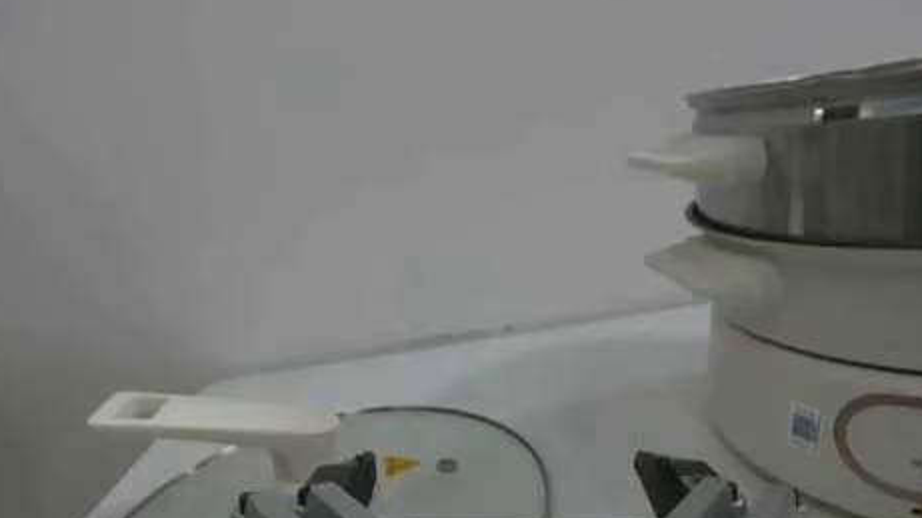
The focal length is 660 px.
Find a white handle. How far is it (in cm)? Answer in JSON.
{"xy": [293, 431], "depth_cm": 38.5}
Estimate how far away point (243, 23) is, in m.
0.61
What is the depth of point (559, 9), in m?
0.62
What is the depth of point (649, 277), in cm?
70.3
